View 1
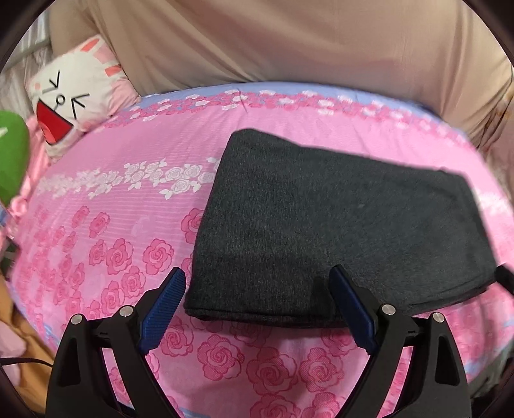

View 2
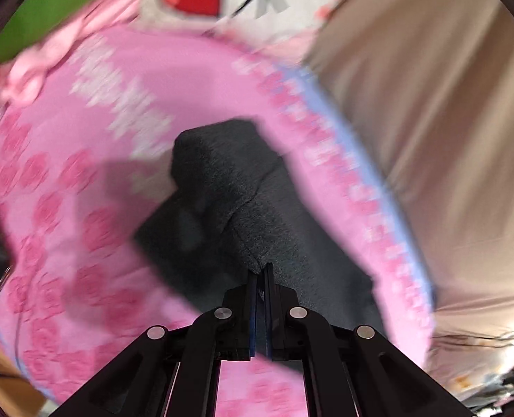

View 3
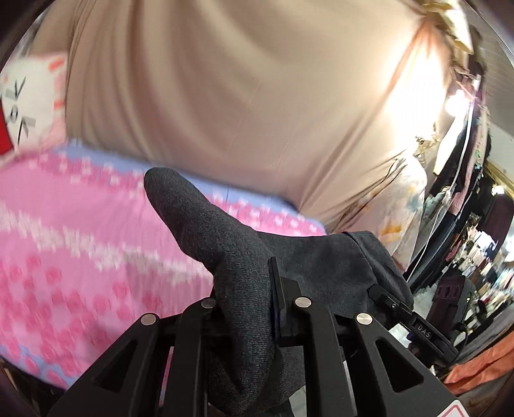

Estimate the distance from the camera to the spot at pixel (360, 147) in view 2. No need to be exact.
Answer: About 495 mm
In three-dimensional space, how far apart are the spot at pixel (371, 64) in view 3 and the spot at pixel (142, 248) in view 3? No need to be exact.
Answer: About 828 mm
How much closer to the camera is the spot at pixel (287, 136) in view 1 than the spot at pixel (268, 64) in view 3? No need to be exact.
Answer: 135 mm
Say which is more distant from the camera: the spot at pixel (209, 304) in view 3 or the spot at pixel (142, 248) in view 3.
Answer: The spot at pixel (142, 248) in view 3
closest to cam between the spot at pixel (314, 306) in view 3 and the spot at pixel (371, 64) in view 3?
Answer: The spot at pixel (314, 306) in view 3
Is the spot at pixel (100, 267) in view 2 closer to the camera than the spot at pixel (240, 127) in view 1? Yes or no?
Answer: Yes
